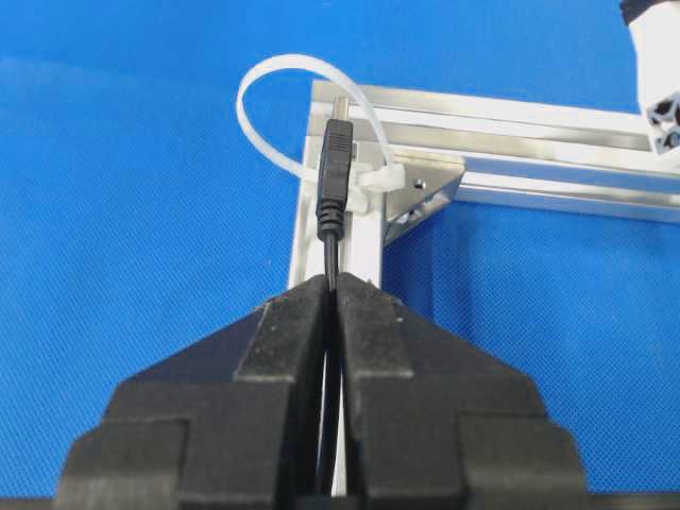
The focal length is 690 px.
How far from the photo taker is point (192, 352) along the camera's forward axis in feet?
0.34

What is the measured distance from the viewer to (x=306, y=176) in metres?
0.22

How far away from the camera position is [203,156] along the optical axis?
26.3cm

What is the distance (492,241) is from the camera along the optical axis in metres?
0.25

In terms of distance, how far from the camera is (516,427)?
0.08m

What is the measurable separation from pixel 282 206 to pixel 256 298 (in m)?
0.04

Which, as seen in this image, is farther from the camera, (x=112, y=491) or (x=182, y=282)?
(x=182, y=282)

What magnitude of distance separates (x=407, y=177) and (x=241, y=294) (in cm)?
6.9

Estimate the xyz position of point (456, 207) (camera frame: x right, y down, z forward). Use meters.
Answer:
(0.045, -0.021, 0.259)

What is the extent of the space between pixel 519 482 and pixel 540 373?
0.16 m

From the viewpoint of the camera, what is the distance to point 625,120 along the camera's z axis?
0.25 m

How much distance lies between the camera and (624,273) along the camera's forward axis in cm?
25.1

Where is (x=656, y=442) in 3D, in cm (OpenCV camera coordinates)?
(10.2, 5.7, 22.0)

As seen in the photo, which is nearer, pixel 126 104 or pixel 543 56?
pixel 126 104

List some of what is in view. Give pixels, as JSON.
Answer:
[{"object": "thin black wire", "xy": [332, 250]}]

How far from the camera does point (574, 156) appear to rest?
23.9cm

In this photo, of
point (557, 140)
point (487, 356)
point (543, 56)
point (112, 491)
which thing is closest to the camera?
point (112, 491)

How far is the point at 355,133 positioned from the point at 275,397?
6.40 inches
